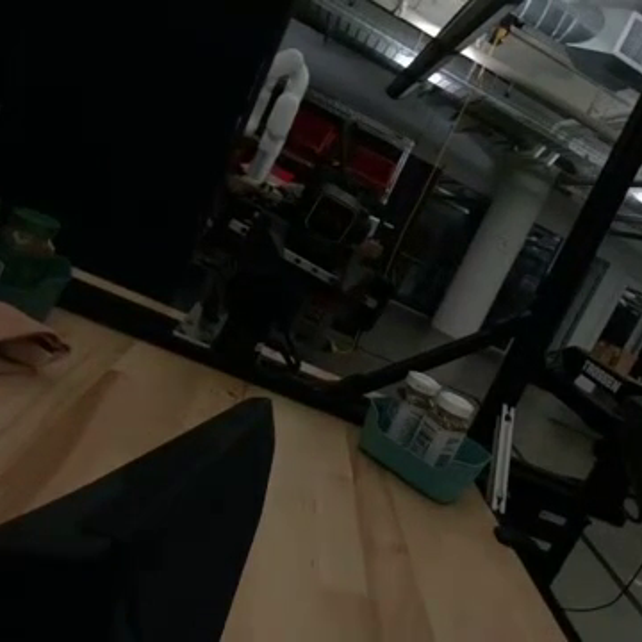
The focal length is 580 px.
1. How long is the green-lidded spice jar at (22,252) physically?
approximately 8.3 centimetres
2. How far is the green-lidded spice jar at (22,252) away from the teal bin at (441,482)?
approximately 51.9 centimetres
